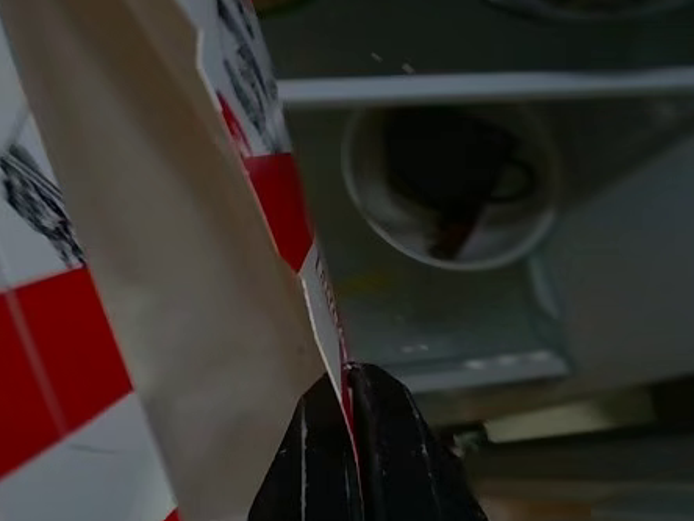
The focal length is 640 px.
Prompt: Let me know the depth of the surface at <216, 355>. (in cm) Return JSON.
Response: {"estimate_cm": 12.2}

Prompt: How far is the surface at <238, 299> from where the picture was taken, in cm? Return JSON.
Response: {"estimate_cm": 11.6}

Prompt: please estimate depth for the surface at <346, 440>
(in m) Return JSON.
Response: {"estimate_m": 0.081}

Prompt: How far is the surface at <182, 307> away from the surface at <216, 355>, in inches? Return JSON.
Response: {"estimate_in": 0.5}

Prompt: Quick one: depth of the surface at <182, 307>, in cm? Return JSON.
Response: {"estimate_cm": 12.1}

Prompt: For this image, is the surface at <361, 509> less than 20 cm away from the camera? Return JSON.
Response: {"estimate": true}

